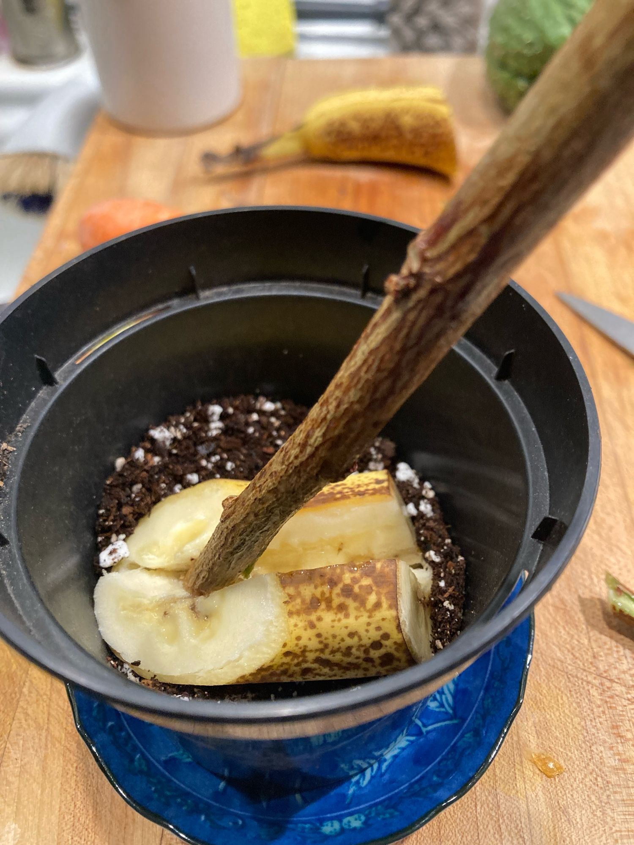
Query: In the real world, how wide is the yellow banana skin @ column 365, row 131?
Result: roughly 3.0cm
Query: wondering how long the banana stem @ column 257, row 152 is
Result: roughly 4.5cm
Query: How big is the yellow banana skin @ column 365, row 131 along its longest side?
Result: roughly 10.9cm
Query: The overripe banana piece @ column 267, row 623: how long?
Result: roughly 8.2cm
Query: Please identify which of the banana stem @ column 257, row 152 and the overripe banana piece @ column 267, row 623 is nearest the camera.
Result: the overripe banana piece
